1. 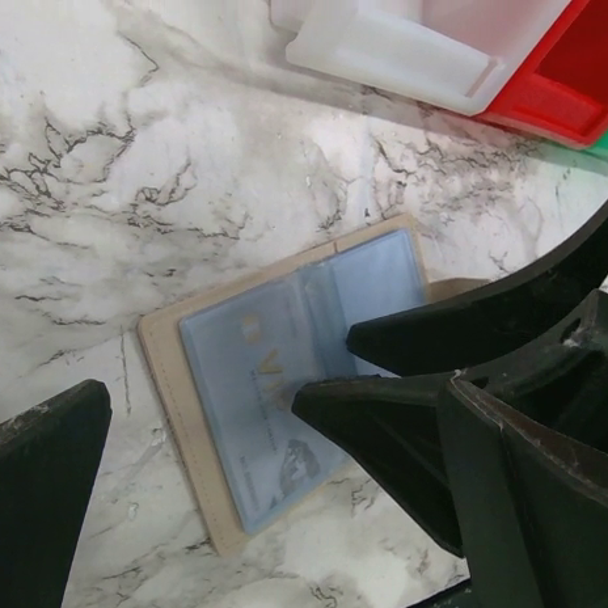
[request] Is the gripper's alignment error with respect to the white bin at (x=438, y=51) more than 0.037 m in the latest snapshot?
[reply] Yes
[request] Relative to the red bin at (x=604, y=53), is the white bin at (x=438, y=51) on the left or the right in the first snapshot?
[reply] Left
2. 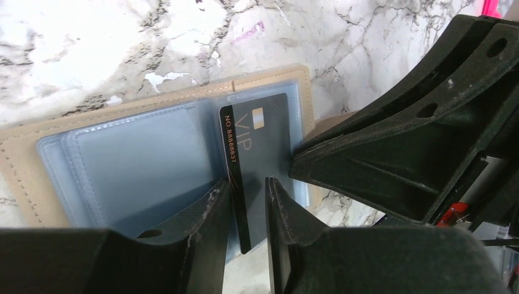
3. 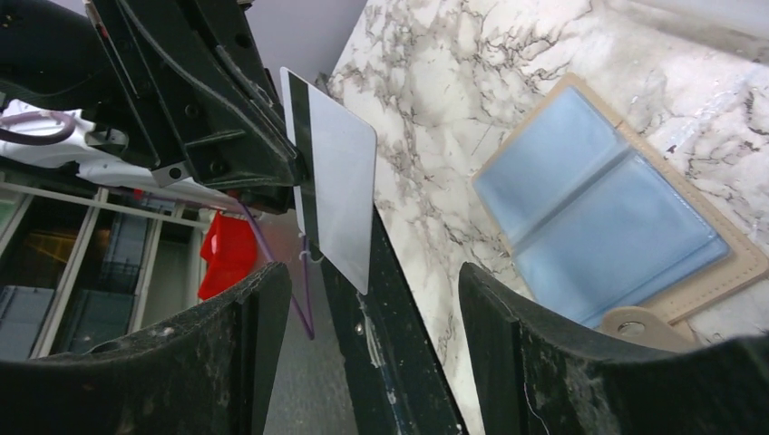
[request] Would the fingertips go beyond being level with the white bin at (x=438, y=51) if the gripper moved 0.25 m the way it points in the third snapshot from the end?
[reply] Yes
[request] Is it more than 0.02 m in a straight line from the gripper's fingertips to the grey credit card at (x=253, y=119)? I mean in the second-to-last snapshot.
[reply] Yes
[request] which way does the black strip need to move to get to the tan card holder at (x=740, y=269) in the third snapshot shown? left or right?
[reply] Right
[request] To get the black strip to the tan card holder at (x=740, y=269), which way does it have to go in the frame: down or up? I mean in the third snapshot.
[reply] Down
